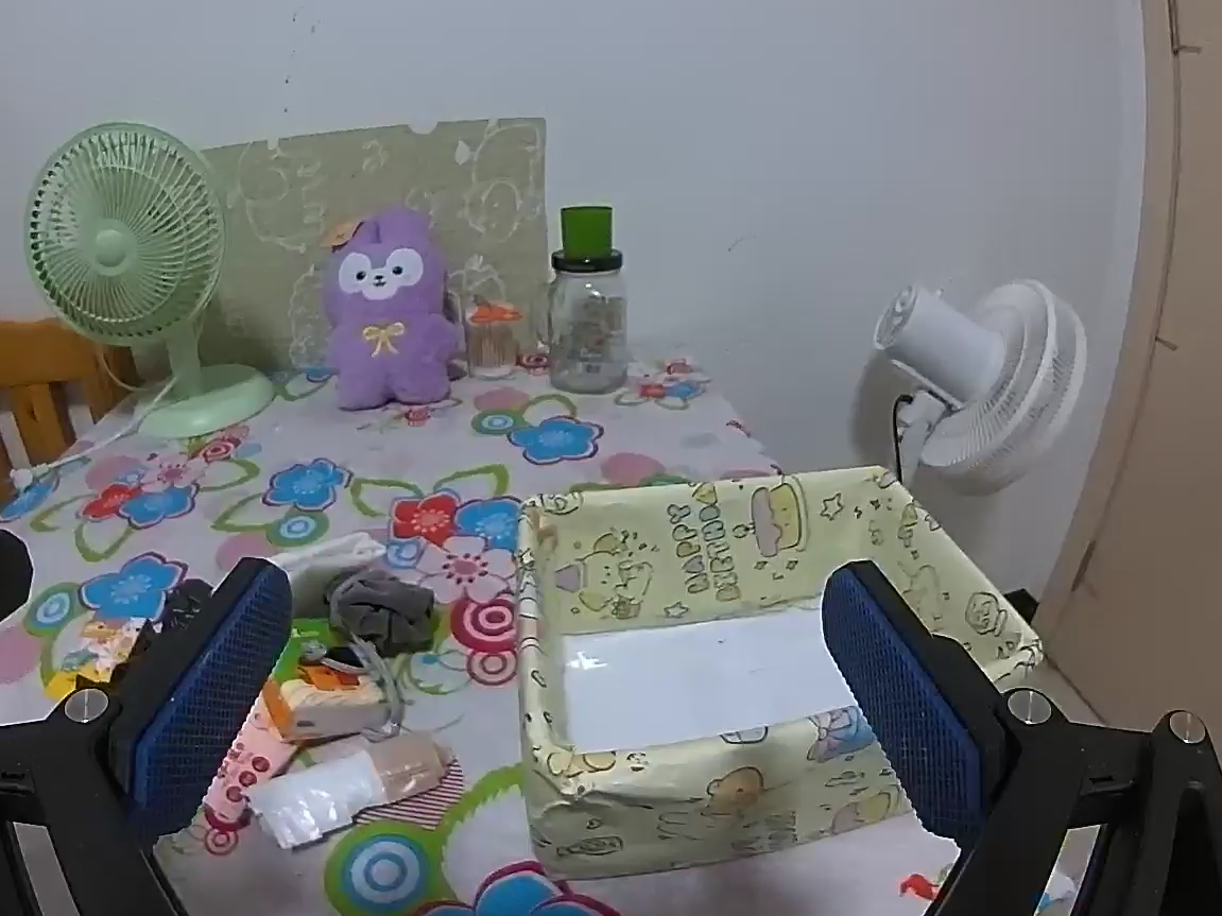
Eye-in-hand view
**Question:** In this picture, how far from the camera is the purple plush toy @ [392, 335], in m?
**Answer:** Approximately 0.639 m.

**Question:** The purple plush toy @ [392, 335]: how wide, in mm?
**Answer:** Close to 127 mm.

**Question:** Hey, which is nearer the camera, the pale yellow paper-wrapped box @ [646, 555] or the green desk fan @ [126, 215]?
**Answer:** the pale yellow paper-wrapped box

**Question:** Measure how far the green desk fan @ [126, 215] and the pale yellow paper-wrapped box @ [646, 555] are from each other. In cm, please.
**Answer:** I'd say 51.1 cm.

